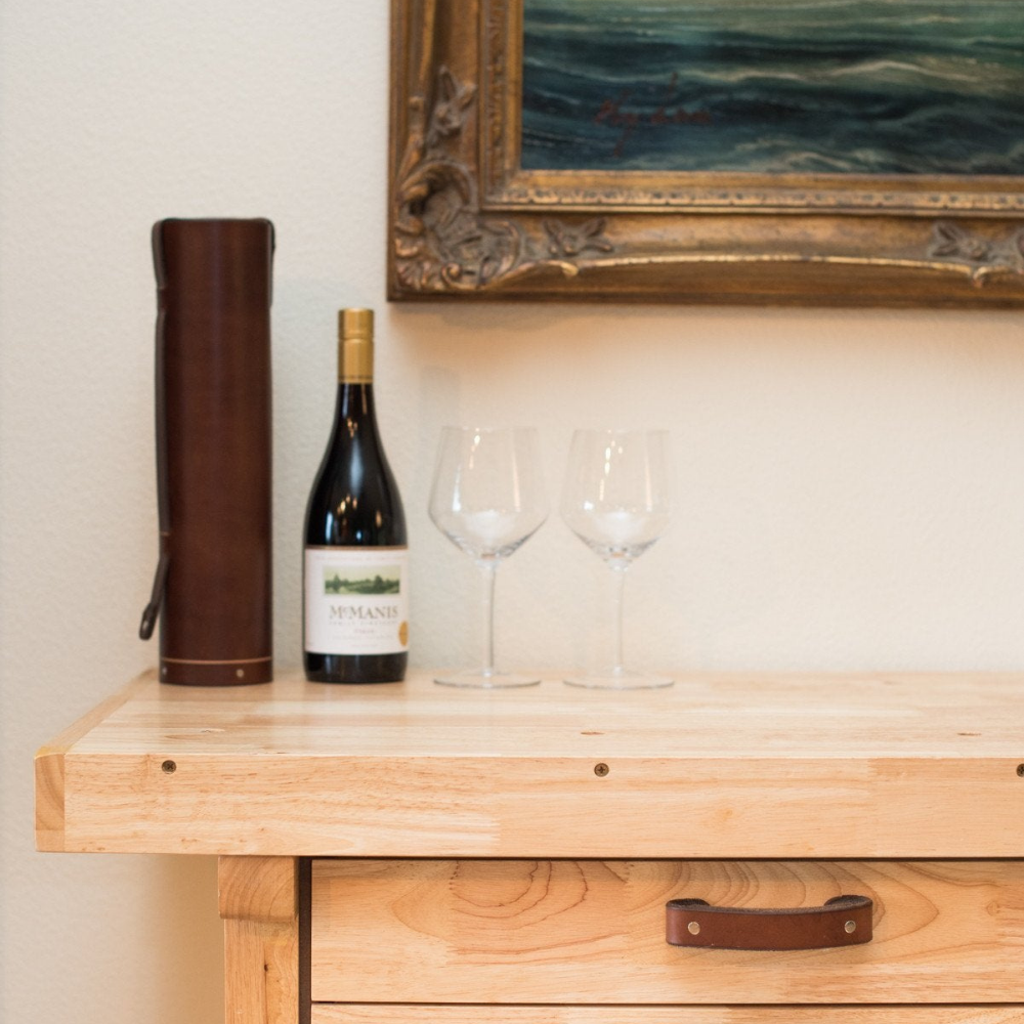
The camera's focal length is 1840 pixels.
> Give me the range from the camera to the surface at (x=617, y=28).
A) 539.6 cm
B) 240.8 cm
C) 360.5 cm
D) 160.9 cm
D
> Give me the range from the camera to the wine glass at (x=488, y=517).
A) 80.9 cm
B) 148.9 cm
B
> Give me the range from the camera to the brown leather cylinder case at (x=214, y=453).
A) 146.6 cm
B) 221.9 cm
A
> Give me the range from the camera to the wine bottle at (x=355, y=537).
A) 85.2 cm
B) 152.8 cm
B
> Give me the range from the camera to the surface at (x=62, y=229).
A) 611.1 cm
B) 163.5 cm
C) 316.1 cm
B
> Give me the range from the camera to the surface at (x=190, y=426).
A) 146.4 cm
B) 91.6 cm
A
